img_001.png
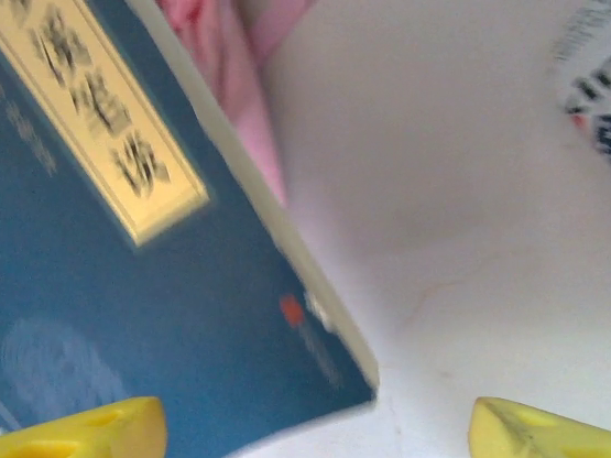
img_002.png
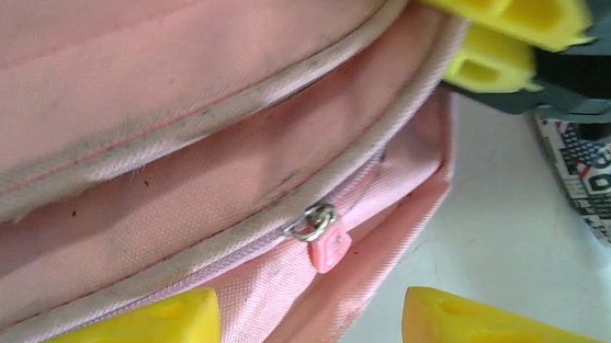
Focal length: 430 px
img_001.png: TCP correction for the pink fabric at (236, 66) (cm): left: 4.9, then up: 6.2
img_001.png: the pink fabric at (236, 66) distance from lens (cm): 26.1
